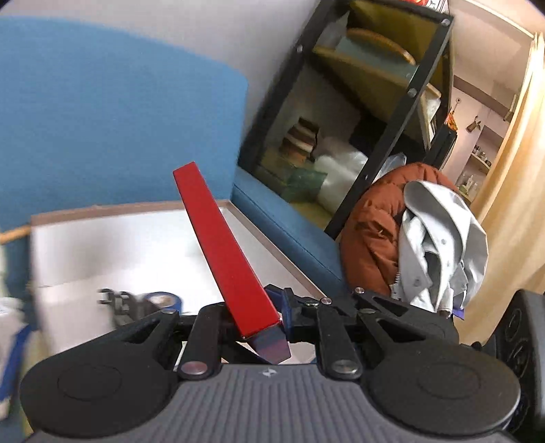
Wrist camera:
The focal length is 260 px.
Of the spot at pixel <229, 147> and the spot at pixel <170, 173>, the one sitting further away is the spot at pixel <229, 147>.
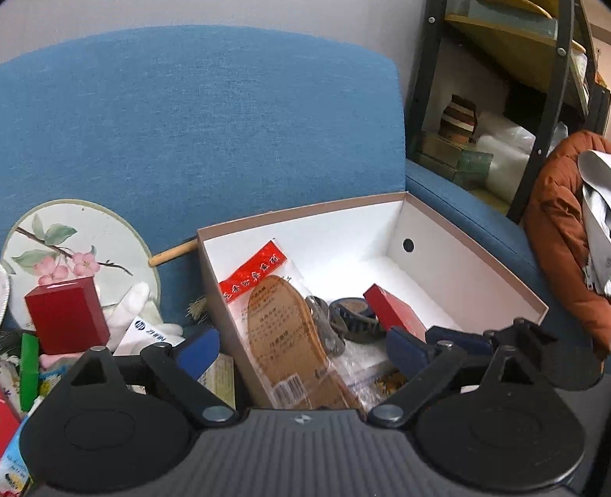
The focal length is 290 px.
Of the spot at pixel <491, 398> and the spot at pixel <255, 188>, the one sitting further away is the spot at pixel <255, 188>.
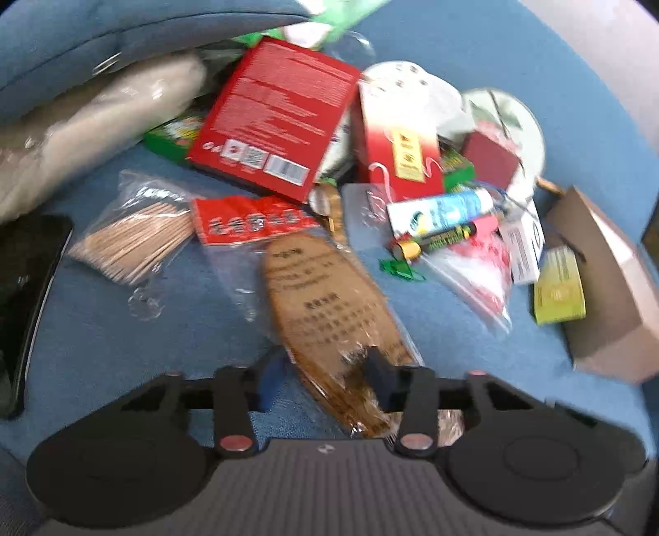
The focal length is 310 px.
Of the spot at pixel <132, 70> and the spot at pixel <564, 155>, the one sitting further away is the spot at pixel <564, 155>.
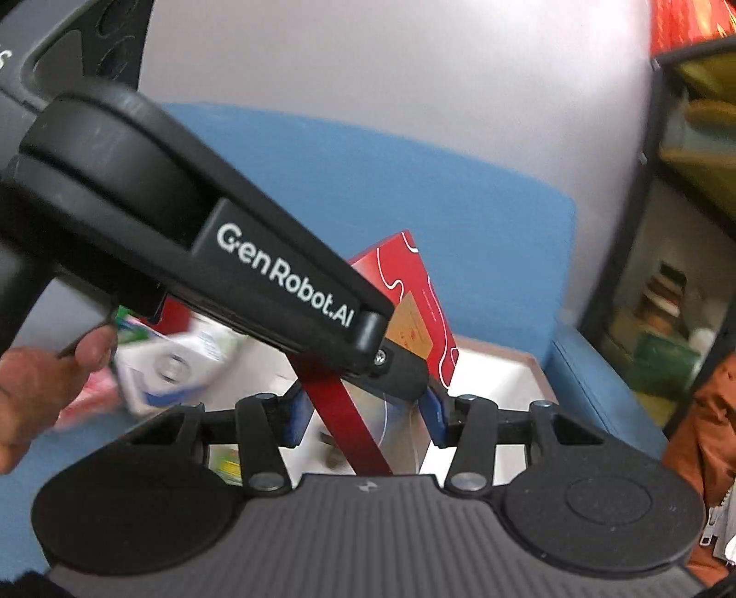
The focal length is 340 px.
Of the spot at pixel <555, 75> and the spot at pixel <139, 384>, the one sitting further away is the spot at pixel <555, 75>.
